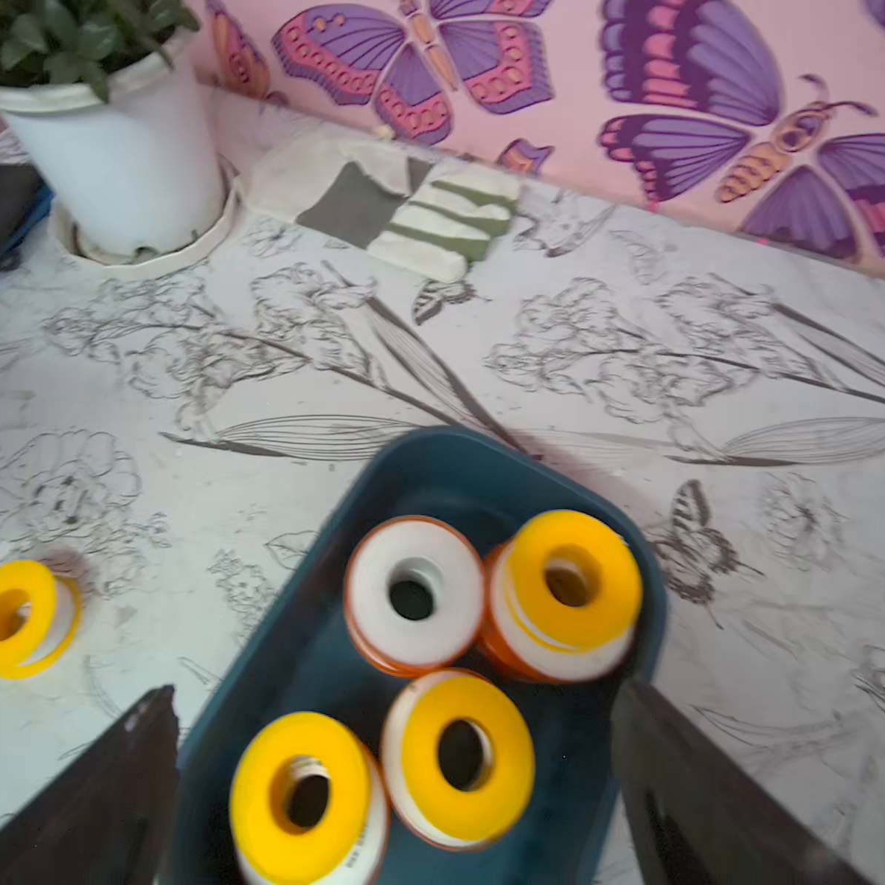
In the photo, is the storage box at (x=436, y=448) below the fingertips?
No.

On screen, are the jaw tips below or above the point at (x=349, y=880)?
Above.

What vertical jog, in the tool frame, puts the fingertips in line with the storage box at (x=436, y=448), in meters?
Down 0.050 m.

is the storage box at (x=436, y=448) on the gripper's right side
Yes.

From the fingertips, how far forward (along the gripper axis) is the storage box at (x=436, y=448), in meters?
~0.198 m.

